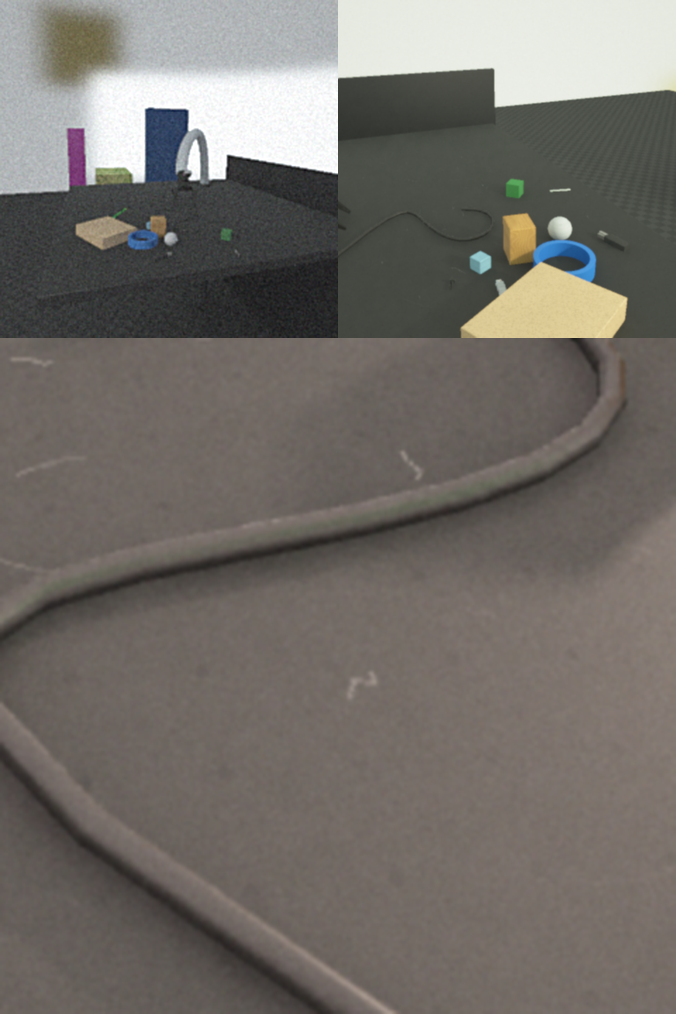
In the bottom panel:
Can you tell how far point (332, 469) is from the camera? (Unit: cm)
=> Approximately 25.4 cm.
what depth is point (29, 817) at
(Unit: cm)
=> Looks like 18.0 cm.
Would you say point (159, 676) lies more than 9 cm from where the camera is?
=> Yep
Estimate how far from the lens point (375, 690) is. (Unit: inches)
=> Somewhere near 8.4 in.
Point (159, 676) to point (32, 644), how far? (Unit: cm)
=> The distance is about 2.2 cm.
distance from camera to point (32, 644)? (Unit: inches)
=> The camera is 8.1 in from point (32, 644).
